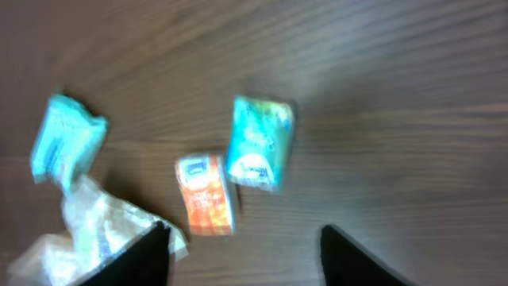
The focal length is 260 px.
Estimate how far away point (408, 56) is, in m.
0.198
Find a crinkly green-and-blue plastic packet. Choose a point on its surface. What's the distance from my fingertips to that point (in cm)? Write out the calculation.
Where the fingertips would meet: at (251, 236), depth ≈ 9.5 cm
Crinkly green-and-blue plastic packet: at (71, 135), depth ≈ 29.7 cm
Forward = object depth - fingertip depth = 29.7 - 9.5 = 20.2 cm
Right of the fingertips ≈ -20.9 cm
Down from the fingertips ≈ -4.2 cm
Distance = √(forward² + right² + down²) = √(20.2² + (-20.9)² + (-4.2)²) = 29.4 cm
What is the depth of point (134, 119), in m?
0.293
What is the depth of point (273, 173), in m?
0.226
